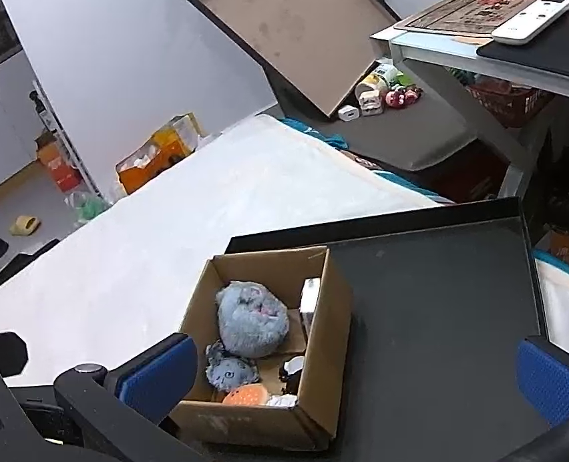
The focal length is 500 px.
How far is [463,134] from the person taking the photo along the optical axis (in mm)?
846

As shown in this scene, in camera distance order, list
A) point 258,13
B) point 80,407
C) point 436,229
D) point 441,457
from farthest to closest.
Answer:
point 258,13 → point 436,229 → point 441,457 → point 80,407

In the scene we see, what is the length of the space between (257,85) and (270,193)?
4.282 feet

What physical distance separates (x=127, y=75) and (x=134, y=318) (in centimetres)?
133.0

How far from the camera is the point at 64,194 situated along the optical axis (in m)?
2.337

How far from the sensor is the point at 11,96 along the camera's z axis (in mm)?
2545

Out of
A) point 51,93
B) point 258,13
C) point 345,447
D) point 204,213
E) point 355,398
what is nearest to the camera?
point 345,447

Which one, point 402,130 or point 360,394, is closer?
point 360,394

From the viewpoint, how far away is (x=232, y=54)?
6.353 feet

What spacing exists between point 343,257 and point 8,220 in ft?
7.702

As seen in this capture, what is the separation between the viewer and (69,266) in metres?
0.912

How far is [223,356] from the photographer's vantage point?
1.831ft

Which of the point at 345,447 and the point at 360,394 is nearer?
the point at 345,447

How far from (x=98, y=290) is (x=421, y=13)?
0.683m

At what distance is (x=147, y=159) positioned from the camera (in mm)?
1729

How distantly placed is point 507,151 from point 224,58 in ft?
4.530

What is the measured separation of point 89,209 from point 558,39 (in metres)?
1.721

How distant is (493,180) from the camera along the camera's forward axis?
1012mm

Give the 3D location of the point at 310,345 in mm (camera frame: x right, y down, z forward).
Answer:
(23, 104, 442)

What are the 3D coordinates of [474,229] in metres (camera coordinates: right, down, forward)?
(0.243, -0.002, 0.605)

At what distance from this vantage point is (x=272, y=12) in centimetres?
103.0

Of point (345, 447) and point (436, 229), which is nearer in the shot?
point (345, 447)

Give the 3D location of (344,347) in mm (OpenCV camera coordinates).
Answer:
(61, 123, 511)
